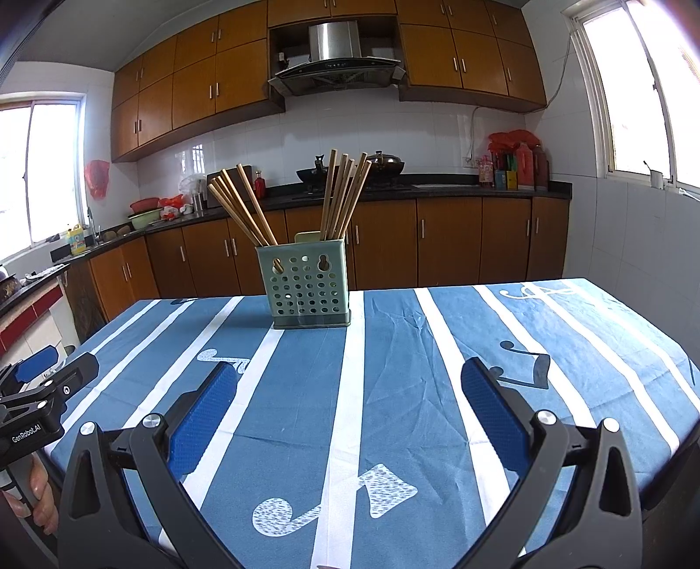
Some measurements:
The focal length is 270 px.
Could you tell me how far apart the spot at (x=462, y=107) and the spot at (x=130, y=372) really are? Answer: about 2.45 m
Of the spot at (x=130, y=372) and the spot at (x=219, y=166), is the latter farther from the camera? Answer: yes
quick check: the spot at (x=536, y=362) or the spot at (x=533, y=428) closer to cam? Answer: the spot at (x=533, y=428)
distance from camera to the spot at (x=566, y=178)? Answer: about 1.36 m
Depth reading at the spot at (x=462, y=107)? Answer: about 1.70 m
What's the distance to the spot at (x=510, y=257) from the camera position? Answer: about 1.55 m
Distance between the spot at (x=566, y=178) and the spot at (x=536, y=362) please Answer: about 1.89 m
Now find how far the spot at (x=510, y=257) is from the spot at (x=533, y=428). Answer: about 1.81 m
